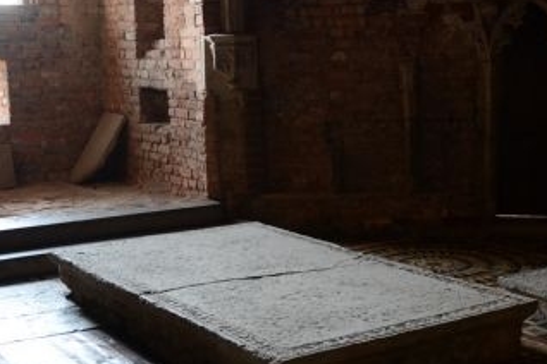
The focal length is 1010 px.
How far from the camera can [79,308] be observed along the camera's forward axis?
7643 mm

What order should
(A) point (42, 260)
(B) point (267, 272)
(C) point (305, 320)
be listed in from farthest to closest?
(A) point (42, 260), (B) point (267, 272), (C) point (305, 320)

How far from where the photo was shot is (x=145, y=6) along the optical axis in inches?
447

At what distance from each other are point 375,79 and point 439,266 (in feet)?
7.55

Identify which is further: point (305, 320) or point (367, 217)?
point (367, 217)

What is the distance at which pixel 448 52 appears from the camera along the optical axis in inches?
382

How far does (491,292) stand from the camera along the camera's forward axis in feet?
20.3

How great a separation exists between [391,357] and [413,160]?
4.53 meters

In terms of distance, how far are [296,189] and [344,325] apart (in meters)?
4.64

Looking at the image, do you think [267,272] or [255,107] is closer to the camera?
[267,272]

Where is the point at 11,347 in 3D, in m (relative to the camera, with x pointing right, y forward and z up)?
(-1.70, 6.72, -1.08)

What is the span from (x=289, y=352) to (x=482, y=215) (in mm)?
5017

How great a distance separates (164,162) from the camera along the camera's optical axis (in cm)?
1109

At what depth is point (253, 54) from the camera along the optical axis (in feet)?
32.4

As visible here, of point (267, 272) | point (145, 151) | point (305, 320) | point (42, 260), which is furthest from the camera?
point (145, 151)

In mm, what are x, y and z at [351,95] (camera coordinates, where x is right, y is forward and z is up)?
(773, 9958, 854)

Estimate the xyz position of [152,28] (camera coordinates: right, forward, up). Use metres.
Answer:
(-1.33, 11.44, 1.70)

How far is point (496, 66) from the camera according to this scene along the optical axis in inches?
377

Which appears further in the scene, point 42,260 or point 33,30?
point 33,30

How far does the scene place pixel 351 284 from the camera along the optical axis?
21.2 feet

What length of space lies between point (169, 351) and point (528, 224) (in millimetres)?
4504

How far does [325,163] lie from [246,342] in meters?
4.84

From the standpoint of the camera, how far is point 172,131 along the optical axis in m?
10.9
